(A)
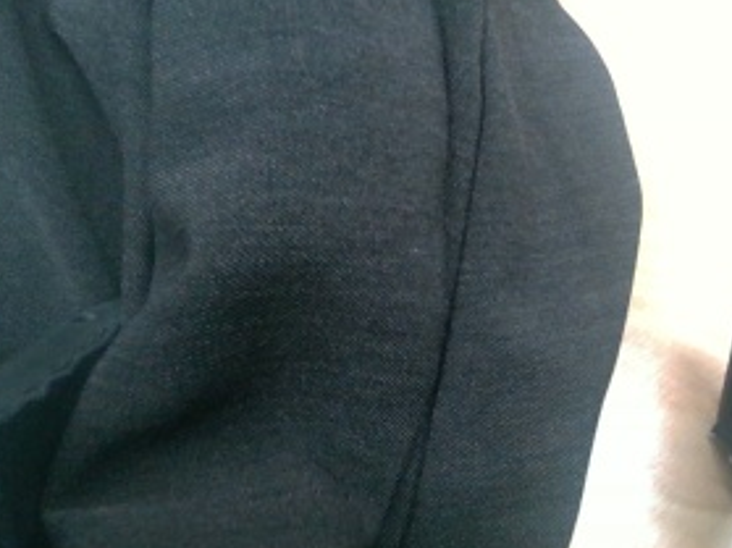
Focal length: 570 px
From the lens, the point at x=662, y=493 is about 9.0 centimetres away.
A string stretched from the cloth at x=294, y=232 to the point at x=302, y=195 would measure 0.5 centimetres.
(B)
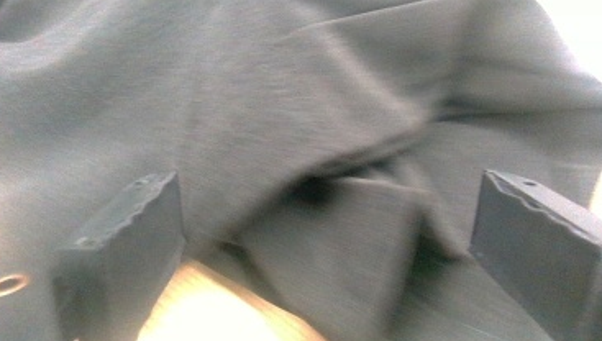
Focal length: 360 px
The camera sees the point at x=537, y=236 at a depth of 7.4 centimetres.
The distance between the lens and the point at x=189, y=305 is 13.5 centimetres.
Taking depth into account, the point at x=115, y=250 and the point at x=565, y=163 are 19.7 centimetres apart.
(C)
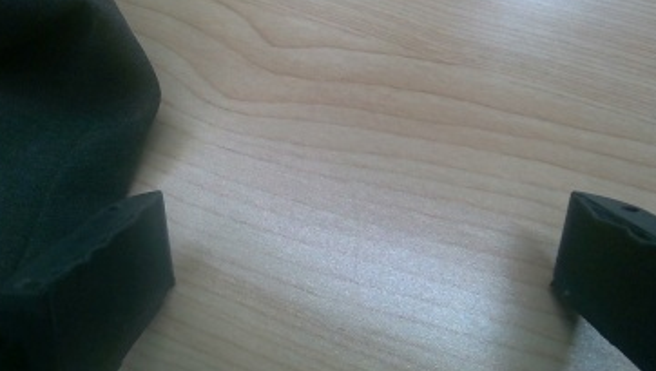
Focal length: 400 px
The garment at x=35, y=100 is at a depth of 10.0 centimetres.
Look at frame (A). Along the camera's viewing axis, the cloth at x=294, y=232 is 7.1 centimetres out.
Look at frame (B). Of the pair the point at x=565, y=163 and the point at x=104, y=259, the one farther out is the point at x=565, y=163.
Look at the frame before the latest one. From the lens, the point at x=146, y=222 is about 7.5 centimetres away.
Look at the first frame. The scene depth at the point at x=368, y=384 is 7.4 centimetres.
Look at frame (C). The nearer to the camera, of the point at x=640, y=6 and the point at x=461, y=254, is the point at x=461, y=254.
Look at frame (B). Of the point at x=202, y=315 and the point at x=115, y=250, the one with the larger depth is the point at x=202, y=315.
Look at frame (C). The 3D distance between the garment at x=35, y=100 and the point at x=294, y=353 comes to 9.1 centimetres.
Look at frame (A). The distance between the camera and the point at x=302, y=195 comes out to 7.2 centimetres.
